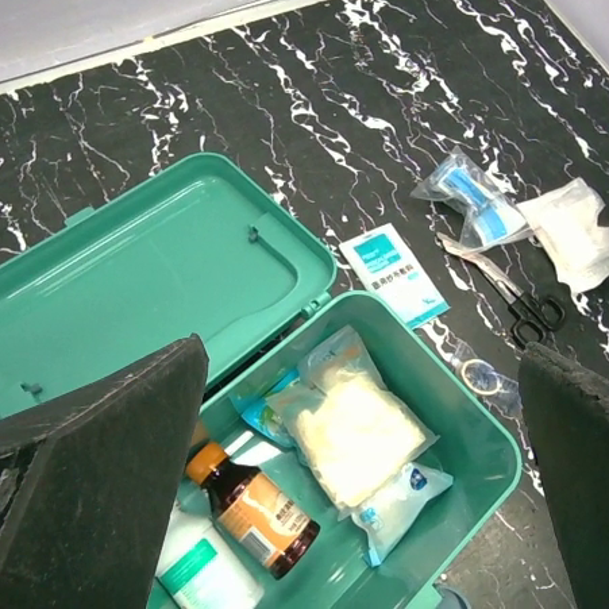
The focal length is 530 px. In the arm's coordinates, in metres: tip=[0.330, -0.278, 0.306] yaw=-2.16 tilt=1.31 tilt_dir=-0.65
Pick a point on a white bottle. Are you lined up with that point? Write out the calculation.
White bottle: pixel (200, 571)
Going straight down, the gripper lands at: (285, 464)
Error right in the image ≈ -0.052 m
Error up in the image ≈ -0.071 m
Image right, in the arm's axes = (cos(yaw), sin(yaw)) = (cos(-2.16), sin(-2.16)) = (-0.556, -0.831)
Image up, in the arm's axes = (-sin(yaw), cos(yaw)) = (0.831, -0.556)
Move = error right × image right + error up × image up = -0.052 × (-0.556, -0.831) + (-0.071) × (0.831, -0.556) = (-0.030, 0.083) m
Goal = tip + move = (0.330, -0.278) + (-0.030, 0.083) = (0.300, -0.195) m
Distance to move = √((-0.030)² + 0.083²) = 0.088 m
Lined up (within 0.02 m)? 0.088 ≥ 0.02, so no
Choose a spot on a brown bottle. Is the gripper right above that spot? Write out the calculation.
Brown bottle: pixel (274, 531)
Going straight down, the gripper lands at: (285, 464)
Error right in the image ≈ -0.007 m
Error up in the image ≈ -0.047 m
Image right, in the arm's axes = (cos(yaw), sin(yaw)) = (cos(-2.16), sin(-2.16)) = (-0.556, -0.831)
Image up, in the arm's axes = (-sin(yaw), cos(yaw)) = (0.831, -0.556)
Move = error right × image right + error up × image up = -0.007 × (-0.556, -0.831) + (-0.047) × (0.831, -0.556) = (-0.035, 0.032) m
Goal = tip + move = (0.330, -0.278) + (-0.035, 0.032) = (0.295, -0.246) m
Distance to move = √((-0.035)² + 0.032²) = 0.047 m
Lined up (within 0.02 m)? 0.047 ≥ 0.02, so no
